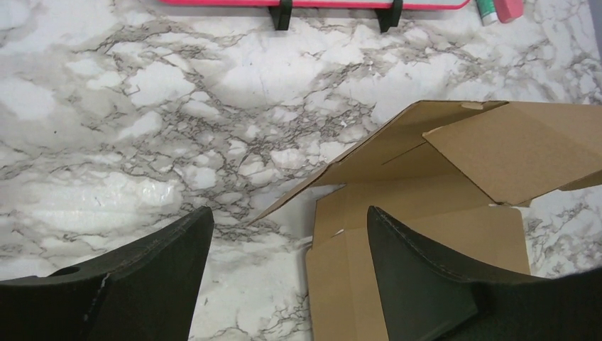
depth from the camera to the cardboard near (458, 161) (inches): 6
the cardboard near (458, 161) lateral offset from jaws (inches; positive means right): 4
